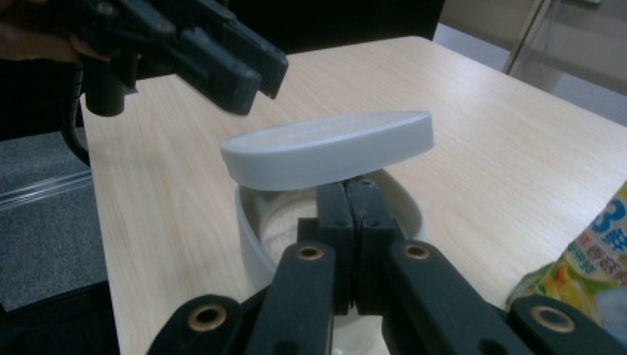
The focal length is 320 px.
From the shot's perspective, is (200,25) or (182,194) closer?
(200,25)

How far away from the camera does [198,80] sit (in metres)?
0.148

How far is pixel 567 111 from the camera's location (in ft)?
1.441

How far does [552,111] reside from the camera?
437 mm

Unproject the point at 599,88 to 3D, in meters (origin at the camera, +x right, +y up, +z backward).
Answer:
(1.059, 0.330, -1.179)

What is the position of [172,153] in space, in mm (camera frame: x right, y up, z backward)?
(-141, 24, -322)

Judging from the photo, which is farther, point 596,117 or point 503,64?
point 503,64

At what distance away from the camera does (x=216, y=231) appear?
25.3cm

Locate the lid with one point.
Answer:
(330, 148)

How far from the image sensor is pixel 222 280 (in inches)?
8.75

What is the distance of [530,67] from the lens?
52.87 inches

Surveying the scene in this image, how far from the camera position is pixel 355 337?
0.626ft

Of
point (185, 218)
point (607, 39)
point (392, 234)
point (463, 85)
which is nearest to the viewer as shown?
point (392, 234)

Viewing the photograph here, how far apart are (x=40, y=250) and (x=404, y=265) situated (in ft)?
3.791

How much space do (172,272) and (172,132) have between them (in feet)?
0.589

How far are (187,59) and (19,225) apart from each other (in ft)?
3.818

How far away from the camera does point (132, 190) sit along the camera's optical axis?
281mm

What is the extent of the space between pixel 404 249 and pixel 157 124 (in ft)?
1.161
